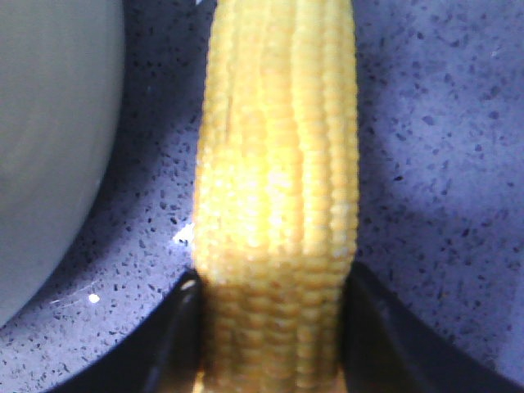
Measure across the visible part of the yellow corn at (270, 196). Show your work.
Real size: about 4.0 cm
Edges: (195, 196), (358, 196)
Size in pixels = 358 - 195 = 163 px
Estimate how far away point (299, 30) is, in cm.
9.0
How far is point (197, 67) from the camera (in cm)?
12.3
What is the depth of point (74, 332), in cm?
14.9
